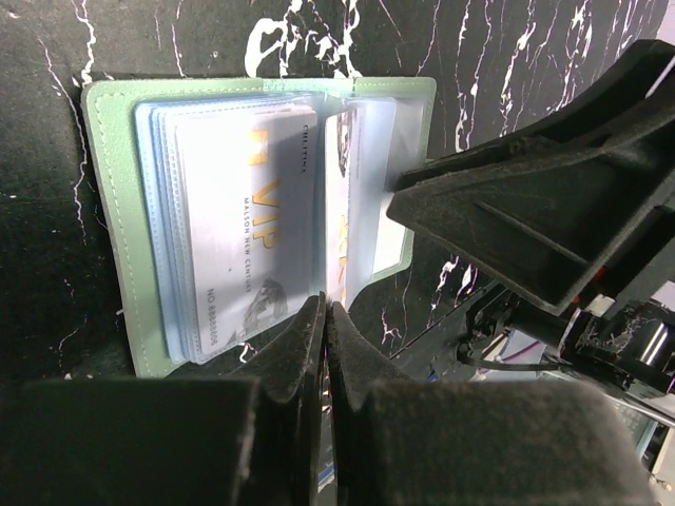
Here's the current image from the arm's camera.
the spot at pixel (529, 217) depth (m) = 0.16
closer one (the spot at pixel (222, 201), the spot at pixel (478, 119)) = spot at pixel (222, 201)
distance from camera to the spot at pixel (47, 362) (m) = 0.13
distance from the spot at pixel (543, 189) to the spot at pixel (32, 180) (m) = 0.17
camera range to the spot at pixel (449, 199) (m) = 0.17
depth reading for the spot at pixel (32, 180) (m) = 0.11
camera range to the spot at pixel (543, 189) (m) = 0.16
